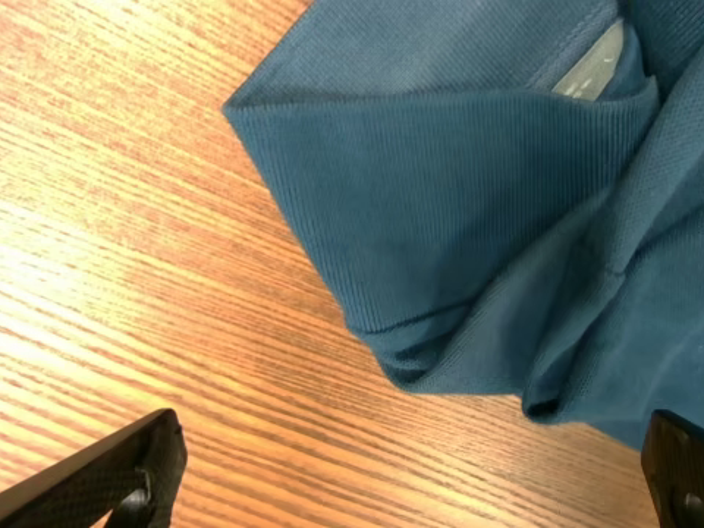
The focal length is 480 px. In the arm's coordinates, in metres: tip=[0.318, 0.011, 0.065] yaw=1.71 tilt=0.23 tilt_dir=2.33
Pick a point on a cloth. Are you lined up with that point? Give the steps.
Cloth: pixel (603, 257)
Spot straight below the gripper: (375, 294)
Error right in the picture ≈ 0.080 m
Error up in the picture ≈ 0.013 m
Picture right, in the arm's axes = (cos(yaw), sin(yaw)) = (cos(1.71), sin(1.71)) = (-0.139, 0.990)
Picture up, in the arm's axes = (-sin(yaw), cos(yaw)) = (-0.990, -0.139)
Move = error right × picture right + error up × picture up = 0.080 × (-0.139, 0.990) + 0.013 × (-0.990, -0.139) = (-0.024, 0.077) m
Target = tip + move = (0.318, 0.011) + (-0.024, 0.077) = (0.294, 0.088) m
Length of the move = √((-0.024)² + 0.077²) = 0.081 m
Lined up (within 0.02 m)? 0.081 ≥ 0.02, so no
